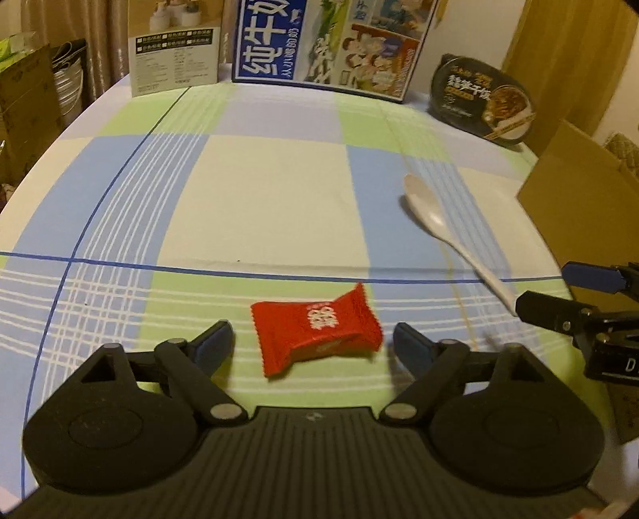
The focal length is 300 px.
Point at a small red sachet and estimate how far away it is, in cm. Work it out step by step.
Position in the image: (294, 332)
Edges: (259, 340), (375, 316)
Apparent span = sqrt((375 - 259)**2 + (340 - 316)**2) = 118 px
Actual span ~ 6.3 cm
Depth = focal length * actual span / apparent span = 300 * 6.3 / 118 = 16.0 cm
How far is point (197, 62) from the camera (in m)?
0.333
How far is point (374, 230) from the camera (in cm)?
23.1
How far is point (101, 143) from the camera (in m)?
0.247
